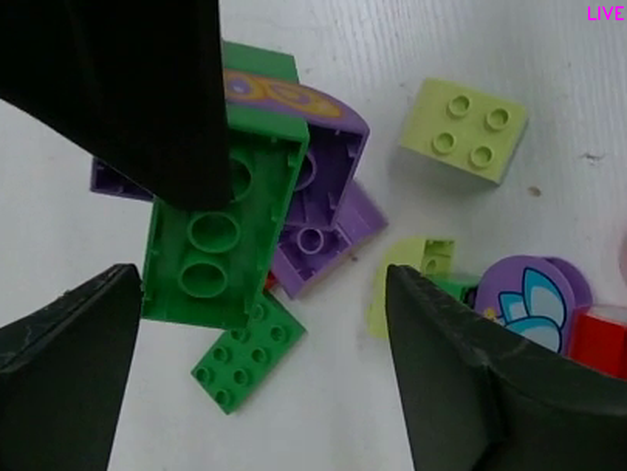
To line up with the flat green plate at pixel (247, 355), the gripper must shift left.
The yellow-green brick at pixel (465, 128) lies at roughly 0.245 m from the camera.
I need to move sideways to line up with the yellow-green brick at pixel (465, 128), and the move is 0.080 m to the right.
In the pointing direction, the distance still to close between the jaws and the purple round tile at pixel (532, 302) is 0.039 m.
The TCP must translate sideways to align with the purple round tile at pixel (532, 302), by 0.104 m to the right.
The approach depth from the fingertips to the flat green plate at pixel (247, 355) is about 0.060 m.
